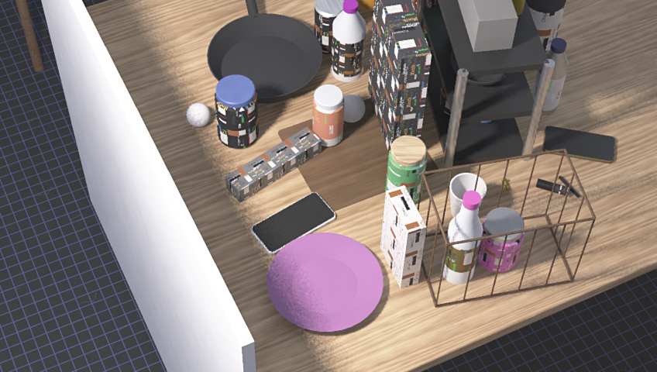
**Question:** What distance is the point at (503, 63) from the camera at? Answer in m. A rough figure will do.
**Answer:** I'd estimate 2.1m.

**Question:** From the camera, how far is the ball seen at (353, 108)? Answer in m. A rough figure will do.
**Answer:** Maybe 2.3m.

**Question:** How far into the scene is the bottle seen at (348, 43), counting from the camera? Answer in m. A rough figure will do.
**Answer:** It's about 2.3m away.

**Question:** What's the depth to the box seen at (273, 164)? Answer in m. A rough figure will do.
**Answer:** Around 2.2m.

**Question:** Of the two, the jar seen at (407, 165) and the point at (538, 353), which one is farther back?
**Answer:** the point at (538, 353)

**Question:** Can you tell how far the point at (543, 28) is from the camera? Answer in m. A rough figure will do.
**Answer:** Around 2.4m.

